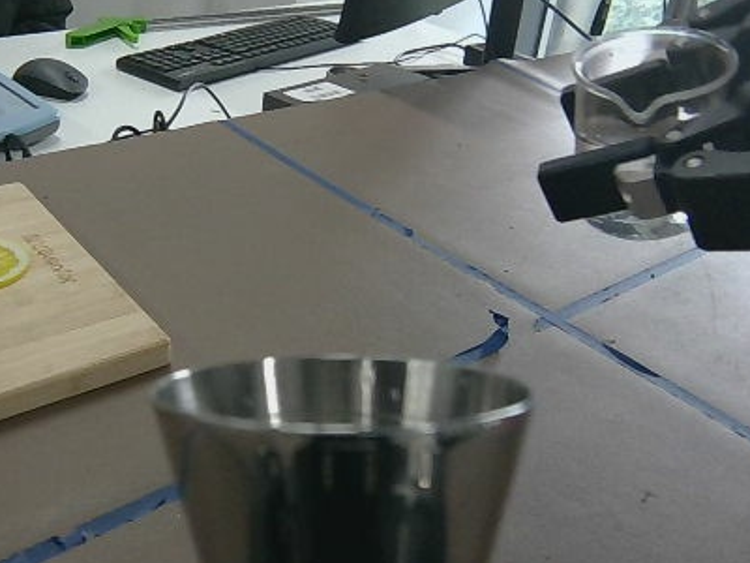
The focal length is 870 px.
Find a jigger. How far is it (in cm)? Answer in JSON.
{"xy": [342, 481], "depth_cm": 9.8}
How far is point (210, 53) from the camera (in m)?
1.33
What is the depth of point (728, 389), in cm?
51.6
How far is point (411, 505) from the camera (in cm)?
9.9
